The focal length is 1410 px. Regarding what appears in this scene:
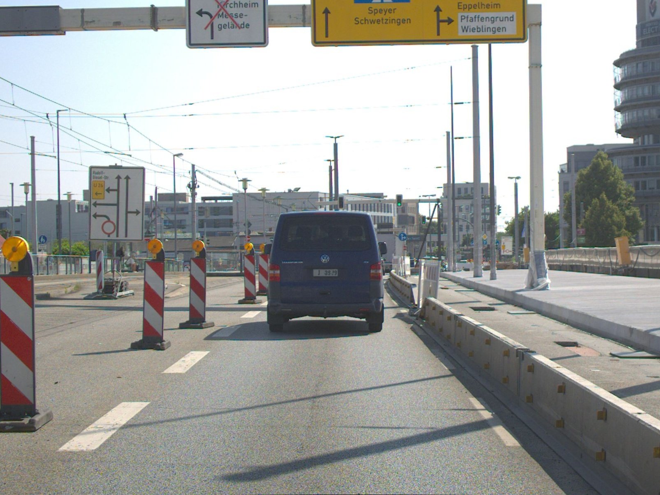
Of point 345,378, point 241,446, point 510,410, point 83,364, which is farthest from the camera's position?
point 83,364

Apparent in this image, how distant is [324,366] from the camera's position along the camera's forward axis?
54.1ft

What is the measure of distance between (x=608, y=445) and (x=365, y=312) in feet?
43.2

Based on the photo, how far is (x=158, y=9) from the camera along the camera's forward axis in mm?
38297

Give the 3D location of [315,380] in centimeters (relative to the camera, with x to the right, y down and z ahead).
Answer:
(-15, 139, 1490)

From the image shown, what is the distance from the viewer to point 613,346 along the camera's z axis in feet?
68.7

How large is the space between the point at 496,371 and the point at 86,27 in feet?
87.0

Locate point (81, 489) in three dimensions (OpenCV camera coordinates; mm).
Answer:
(-1488, 1439, 8503)

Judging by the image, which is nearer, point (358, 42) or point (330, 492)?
point (330, 492)

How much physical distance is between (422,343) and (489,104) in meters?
39.9

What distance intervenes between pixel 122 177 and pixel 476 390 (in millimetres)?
25249

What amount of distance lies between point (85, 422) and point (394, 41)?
90.6ft

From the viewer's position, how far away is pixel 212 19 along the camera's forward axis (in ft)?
125

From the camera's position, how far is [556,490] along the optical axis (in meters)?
8.41

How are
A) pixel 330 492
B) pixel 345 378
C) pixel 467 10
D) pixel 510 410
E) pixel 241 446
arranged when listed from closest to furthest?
1. pixel 330 492
2. pixel 241 446
3. pixel 510 410
4. pixel 345 378
5. pixel 467 10

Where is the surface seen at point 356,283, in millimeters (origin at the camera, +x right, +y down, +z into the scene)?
(410, 551, 21629)

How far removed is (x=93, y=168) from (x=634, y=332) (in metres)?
20.0

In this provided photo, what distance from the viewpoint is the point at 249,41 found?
3811 cm

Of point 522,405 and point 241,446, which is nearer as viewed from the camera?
point 241,446

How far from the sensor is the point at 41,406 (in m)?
11.2

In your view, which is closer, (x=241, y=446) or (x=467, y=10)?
(x=241, y=446)

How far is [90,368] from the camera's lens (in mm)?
16292

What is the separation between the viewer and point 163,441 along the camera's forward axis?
34.4 feet
